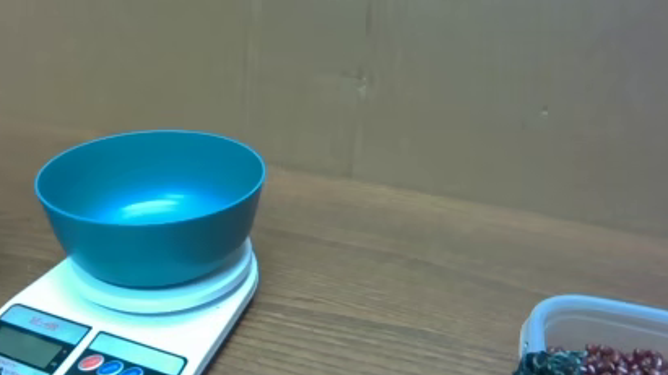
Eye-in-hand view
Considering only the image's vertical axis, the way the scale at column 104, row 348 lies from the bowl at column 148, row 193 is down.
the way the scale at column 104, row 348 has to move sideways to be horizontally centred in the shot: right.
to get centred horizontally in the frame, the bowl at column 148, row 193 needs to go right.
